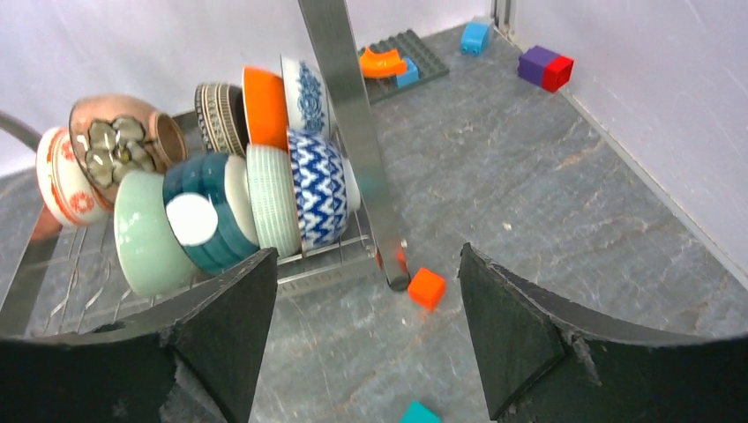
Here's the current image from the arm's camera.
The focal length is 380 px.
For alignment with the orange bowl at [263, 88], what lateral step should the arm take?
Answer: Estimate: 10.6 cm to the left.
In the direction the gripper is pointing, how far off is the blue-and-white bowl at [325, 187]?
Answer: I'd say 12.4 cm.
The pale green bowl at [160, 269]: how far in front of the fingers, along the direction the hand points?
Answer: 7.8 cm from the fingertips.
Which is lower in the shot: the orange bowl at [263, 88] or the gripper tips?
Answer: In the shot, the gripper tips appear lower than the orange bowl at [263, 88].
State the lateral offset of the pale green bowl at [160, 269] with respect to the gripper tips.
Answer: Best guess: 17.1 cm to the left.
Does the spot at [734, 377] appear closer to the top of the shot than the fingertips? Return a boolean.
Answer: False.
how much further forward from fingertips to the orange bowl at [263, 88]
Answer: Something like 25.1 cm.
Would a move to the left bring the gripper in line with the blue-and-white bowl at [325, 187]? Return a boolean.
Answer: True
